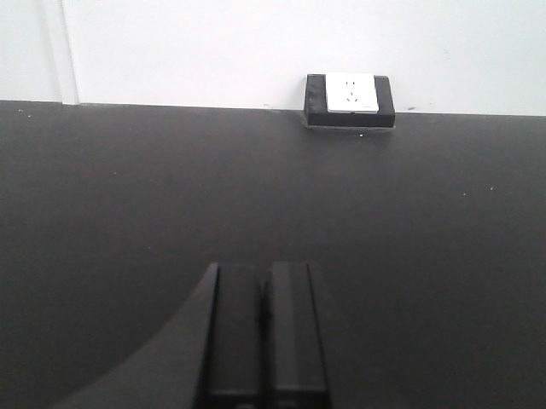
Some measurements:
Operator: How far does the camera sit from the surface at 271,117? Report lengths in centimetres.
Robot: 75.8 cm
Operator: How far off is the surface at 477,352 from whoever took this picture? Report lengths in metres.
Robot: 0.301 m
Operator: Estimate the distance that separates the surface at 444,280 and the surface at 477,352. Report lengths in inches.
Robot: 3.1 in
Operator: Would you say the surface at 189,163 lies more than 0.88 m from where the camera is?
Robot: No
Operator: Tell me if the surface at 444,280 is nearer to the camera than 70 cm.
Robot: Yes
